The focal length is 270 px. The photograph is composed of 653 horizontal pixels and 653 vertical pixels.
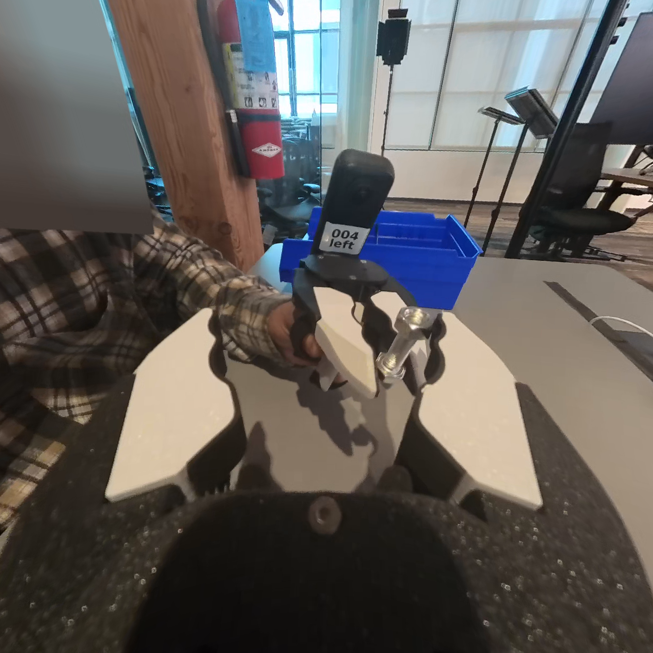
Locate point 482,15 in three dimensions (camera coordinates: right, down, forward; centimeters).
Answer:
(194.4, -387.3, 341.5)

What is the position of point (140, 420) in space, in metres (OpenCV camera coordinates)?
(-0.047, 0.024, 0.070)

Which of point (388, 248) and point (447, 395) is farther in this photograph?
point (388, 248)

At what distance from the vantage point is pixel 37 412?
0.804 feet

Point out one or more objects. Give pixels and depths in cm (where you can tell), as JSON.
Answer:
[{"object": "white cable", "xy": [609, 317]}, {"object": "bolt", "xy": [406, 339], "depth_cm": 13.0}, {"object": "nut", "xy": [390, 369], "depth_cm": 14.5}, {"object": "blue bin", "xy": [441, 275], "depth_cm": 40.1}]

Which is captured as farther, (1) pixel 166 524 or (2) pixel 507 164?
(2) pixel 507 164

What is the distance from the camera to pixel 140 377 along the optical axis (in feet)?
0.271

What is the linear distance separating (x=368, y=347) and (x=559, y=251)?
2827 mm

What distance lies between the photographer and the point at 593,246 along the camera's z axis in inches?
117.05

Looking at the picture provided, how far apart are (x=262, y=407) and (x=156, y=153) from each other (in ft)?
2.241

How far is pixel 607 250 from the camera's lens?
2.888 metres

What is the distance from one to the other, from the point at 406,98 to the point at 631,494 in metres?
5.178

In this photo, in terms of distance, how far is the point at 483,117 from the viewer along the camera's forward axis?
13.073ft

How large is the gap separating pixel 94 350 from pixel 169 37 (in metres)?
0.608

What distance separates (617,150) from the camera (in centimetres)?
339.0

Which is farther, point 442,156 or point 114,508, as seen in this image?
point 442,156

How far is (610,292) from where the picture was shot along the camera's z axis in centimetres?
49.8

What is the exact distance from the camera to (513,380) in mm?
85
